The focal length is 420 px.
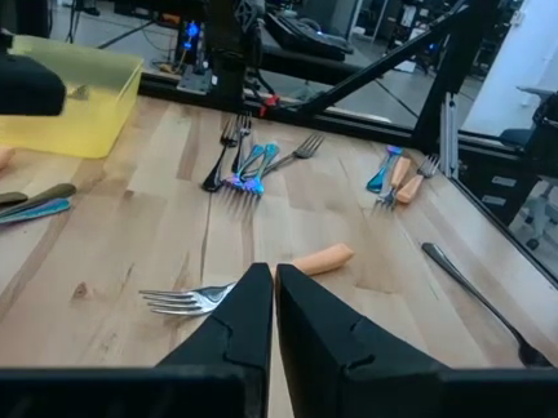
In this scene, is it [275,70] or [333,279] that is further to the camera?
[275,70]

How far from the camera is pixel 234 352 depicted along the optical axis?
0.061 metres

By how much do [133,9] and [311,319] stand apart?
3.818 ft

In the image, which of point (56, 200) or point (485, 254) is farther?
point (485, 254)

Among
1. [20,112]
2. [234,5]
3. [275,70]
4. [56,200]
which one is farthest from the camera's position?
[275,70]

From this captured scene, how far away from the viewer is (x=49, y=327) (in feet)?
0.827

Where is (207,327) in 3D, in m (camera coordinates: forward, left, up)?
(0.069, 0.012, -0.020)

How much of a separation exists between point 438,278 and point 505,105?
3.811 m

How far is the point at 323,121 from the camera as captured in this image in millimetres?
743

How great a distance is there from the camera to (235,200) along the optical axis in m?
0.451

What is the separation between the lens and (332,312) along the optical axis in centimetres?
7.8

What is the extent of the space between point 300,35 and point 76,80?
61.0 centimetres

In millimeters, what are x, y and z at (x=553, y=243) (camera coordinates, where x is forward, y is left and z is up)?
(2994, -1833, -231)

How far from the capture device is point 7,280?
0.897 ft

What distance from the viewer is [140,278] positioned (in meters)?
0.312

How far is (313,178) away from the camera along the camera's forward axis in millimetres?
555

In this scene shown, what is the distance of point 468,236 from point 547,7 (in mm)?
3817

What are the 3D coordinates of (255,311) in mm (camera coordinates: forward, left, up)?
(76, 5, -19)

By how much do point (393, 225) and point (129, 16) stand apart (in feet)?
3.155

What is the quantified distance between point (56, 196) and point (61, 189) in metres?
0.012

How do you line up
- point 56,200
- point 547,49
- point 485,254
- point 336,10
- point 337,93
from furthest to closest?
point 336,10 > point 547,49 > point 337,93 > point 485,254 > point 56,200

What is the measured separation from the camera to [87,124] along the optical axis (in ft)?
1.404

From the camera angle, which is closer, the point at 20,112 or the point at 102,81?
the point at 20,112
